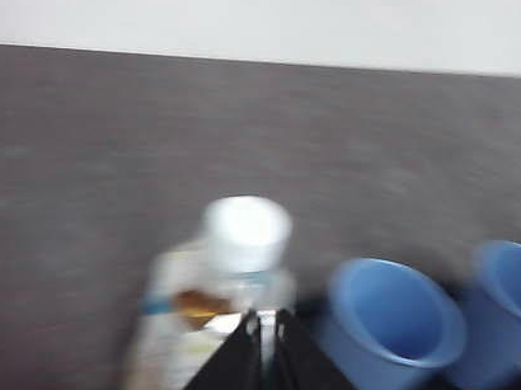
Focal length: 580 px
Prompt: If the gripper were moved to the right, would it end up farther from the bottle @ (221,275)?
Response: yes

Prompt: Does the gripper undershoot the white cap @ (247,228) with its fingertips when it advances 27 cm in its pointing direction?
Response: no

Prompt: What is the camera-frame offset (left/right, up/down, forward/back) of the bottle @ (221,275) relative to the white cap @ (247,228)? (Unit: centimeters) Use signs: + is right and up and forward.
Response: (-1.1, -2.0, +0.8)

